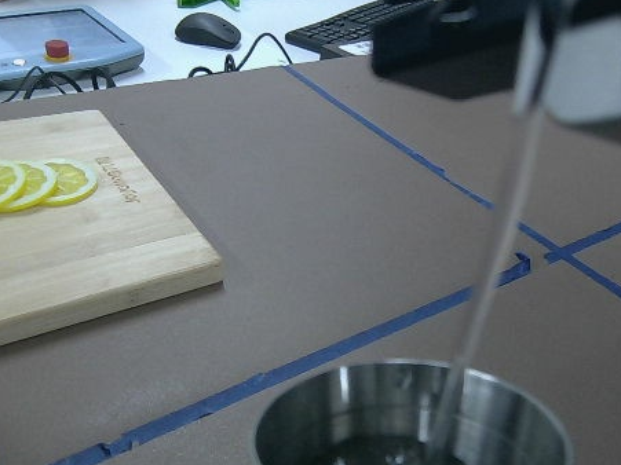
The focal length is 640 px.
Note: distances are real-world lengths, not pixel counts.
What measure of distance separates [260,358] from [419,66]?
28.6 cm

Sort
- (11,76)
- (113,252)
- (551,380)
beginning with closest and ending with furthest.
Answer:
(551,380) < (113,252) < (11,76)

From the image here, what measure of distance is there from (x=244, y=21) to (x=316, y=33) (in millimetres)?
152

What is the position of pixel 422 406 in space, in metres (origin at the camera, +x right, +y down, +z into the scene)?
(0.024, 0.037, 0.133)

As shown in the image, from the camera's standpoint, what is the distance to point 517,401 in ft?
0.395

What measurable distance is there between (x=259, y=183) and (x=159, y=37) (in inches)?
25.68

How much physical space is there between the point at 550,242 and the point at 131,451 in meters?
0.342

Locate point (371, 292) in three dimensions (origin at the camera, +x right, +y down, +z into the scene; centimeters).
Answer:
(4.0, 3.9, 41.5)

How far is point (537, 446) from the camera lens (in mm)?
114

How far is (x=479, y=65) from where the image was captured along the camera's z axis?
0.287 ft

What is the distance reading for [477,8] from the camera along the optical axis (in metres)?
0.080

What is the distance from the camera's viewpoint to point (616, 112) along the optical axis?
0.071 meters

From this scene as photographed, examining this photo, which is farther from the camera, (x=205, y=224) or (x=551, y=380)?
(x=205, y=224)

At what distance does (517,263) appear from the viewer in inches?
18.08

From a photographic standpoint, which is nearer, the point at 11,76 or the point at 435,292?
the point at 435,292

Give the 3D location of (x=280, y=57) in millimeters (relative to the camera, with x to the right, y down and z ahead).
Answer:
(-48, -284, 1061)

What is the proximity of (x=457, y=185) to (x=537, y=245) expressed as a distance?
0.097 metres

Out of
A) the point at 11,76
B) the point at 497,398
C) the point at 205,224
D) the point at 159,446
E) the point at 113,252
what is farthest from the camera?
the point at 11,76

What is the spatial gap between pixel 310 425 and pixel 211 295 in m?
0.282

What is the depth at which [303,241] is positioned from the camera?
457mm

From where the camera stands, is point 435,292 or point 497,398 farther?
point 435,292

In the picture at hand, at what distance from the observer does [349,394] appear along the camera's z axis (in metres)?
0.130

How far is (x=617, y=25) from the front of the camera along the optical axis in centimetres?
6.8
